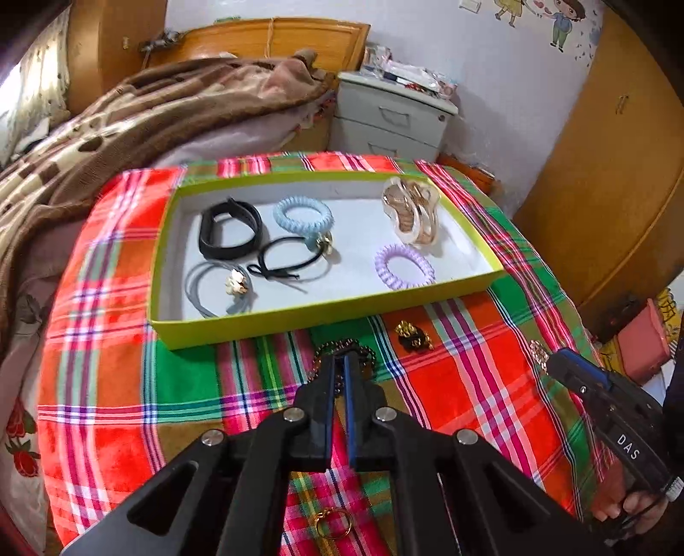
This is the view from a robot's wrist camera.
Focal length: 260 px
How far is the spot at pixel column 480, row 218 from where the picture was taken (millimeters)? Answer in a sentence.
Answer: From the lens, the spot at pixel column 480, row 218 is about 316 mm away.
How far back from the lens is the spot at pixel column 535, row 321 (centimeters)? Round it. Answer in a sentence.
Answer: The camera is separated from the spot at pixel column 535, row 321 by 22 cm.
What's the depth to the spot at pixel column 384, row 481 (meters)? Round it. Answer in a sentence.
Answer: From where the picture was taken, the spot at pixel column 384, row 481 is about 0.12 m away.
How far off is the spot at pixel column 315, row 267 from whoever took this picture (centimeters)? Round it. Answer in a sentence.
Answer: The spot at pixel column 315, row 267 lies at roughly 21 cm from the camera.
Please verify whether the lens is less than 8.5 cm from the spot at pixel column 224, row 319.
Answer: No
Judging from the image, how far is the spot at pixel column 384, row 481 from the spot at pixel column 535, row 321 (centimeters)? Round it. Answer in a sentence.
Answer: A straight line from the spot at pixel column 384, row 481 to the spot at pixel column 535, row 321 would be 22 cm long.
